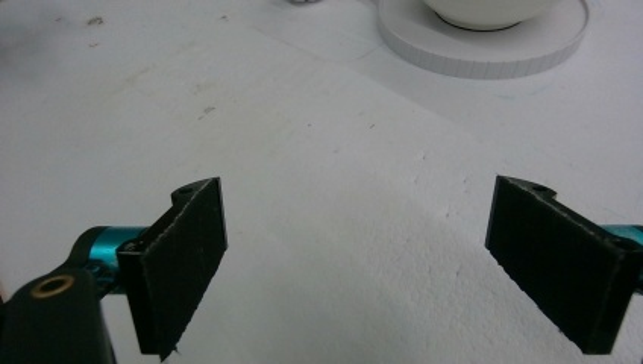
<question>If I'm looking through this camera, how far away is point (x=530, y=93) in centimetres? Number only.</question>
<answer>23.3</answer>
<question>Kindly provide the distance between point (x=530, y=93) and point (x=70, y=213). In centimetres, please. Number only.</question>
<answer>32.0</answer>
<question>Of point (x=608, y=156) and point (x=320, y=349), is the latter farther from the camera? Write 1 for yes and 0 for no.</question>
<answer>0</answer>
